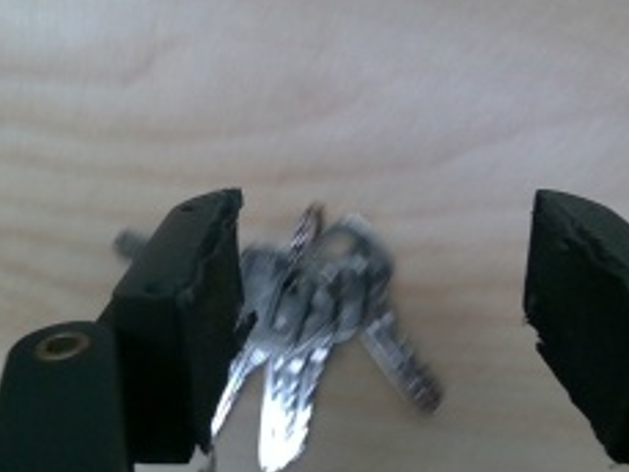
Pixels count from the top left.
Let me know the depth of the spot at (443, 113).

roughly 14.7 cm

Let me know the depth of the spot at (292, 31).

roughly 14.7 cm

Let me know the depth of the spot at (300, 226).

roughly 14.9 cm

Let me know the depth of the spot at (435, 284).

roughly 14.9 cm

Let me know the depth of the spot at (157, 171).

roughly 15.0 cm

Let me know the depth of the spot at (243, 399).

roughly 15.1 cm

